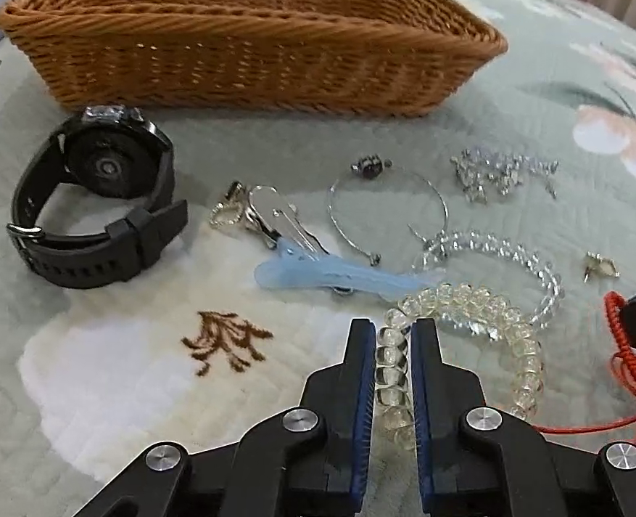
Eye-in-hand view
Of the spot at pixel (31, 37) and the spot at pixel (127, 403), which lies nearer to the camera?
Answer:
The spot at pixel (127, 403), by the look of it.
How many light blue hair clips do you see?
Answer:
There is one light blue hair clip.
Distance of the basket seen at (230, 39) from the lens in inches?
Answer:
That's 7.4 inches.
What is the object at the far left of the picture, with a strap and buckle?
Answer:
A black wristwatch.
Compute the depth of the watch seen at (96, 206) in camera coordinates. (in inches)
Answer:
That's 6.9 inches.
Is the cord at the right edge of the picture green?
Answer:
No, the cord at the right edge is red.
